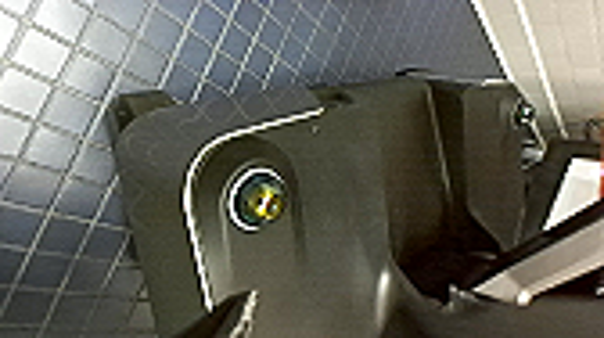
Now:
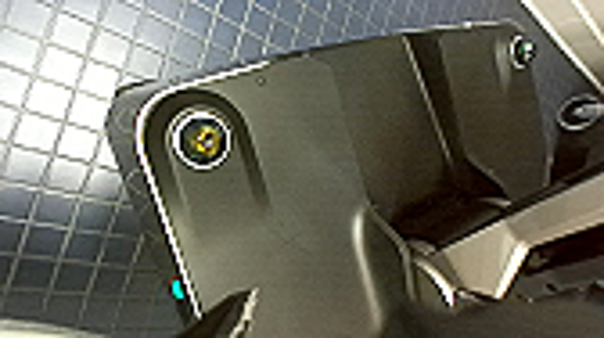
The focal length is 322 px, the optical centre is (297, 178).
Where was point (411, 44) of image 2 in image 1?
[432, 94]
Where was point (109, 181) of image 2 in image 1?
[86, 195]
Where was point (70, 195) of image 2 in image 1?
[36, 208]
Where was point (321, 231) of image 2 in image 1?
[348, 290]
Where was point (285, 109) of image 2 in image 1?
[334, 161]
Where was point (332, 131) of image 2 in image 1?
[371, 185]
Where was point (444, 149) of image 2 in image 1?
[445, 198]
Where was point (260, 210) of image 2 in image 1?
[299, 268]
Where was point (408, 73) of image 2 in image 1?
[427, 123]
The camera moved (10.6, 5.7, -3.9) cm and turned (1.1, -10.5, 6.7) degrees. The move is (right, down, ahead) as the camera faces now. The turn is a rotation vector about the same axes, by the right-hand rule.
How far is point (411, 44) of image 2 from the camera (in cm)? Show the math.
Match in image 1: (432, 94)
Lens distortion: small
With the camera's turn undone = (432, 94) rotated by (-1.1, 10.5, -6.7) degrees = (495, 72)
Parallax in x = 495 − 411 = 84 px
Pixels from centre = 495 − 297 = 198 px
Depth = (focal length × move right − pixels from centre × move ahead) ÷ parallax = (322 × 10.6 − 198 × (-3.9)) ÷ 84 = (3413.2 − (-772.2)) ÷ 84 = 4185.4 ÷ 84 = 49.8 cm
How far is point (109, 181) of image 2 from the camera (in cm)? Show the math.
Match in image 1: (86, 195)
Lens distortion: small
With the camera's turn undone = (86, 195) rotated by (-1.1, 10.5, -6.7) degrees = (165, 218)
Parallax in x = 165 − 109 = 56 px
Pixels from centre = 165 − 297 = -132 px
Depth = (focal length × move right − pixels from centre × move ahead) ÷ parallax = (322 × 10.6 − (-132) × (-3.9)) ÷ 56 = (3413.2 − 514.8) ÷ 56 = 2898.4 ÷ 56 = 51.8 cm
